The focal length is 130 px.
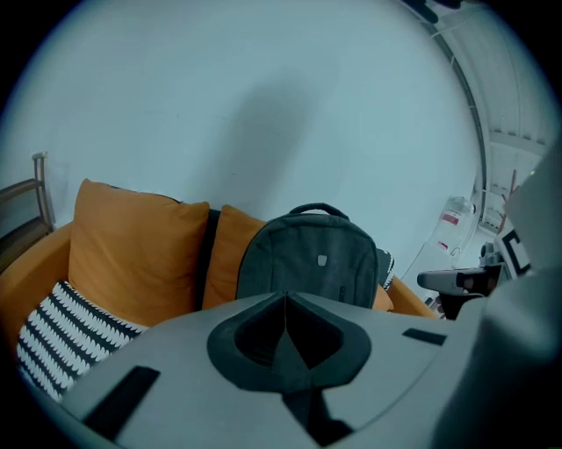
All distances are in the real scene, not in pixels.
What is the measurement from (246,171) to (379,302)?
797 millimetres

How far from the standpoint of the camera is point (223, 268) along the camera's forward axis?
31.4 centimetres

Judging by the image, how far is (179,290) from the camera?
0.27 meters

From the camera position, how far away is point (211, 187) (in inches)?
15.63

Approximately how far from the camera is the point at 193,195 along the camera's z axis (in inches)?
15.47

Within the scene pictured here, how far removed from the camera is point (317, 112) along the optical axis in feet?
1.18

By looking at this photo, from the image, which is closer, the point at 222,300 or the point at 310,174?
the point at 222,300

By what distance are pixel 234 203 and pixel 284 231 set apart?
25.3cm

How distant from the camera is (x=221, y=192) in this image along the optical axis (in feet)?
1.34

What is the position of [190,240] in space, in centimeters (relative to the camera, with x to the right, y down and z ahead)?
(-23.4, 3.9, 30.1)

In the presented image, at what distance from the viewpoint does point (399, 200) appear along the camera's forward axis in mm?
571

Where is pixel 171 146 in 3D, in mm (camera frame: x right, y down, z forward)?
(-357, -258, 317)

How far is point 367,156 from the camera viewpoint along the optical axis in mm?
450

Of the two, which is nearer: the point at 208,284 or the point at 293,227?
the point at 293,227

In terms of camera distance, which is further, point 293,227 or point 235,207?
point 235,207

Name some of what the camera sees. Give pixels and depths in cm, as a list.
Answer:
- backpack [307,261]: 26.9 cm

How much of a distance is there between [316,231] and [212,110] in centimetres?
46.8

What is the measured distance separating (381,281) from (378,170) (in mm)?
610
